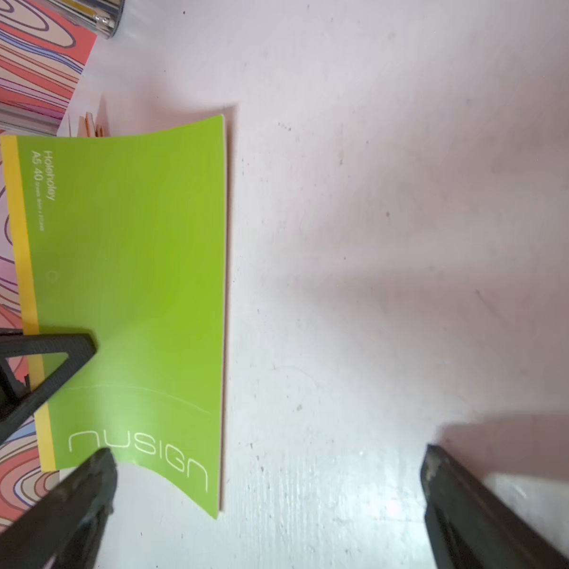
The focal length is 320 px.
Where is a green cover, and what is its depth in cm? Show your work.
Position in the image: (121, 224)
Opposite edges: (113, 137), (144, 466)
Apparent size = sqrt((144 - 113)**2 + (466 - 137)**2) = 330 px
Physical size ~ 22.1 cm
Distance from the camera = focal length * physical size / apparent size = 320 * 22.1 / 330 = 21.4 cm
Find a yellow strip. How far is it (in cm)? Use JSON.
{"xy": [17, 243], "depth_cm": 21.3}
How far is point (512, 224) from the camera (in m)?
0.082
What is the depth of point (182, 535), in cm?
22.5
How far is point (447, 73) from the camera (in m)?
0.093
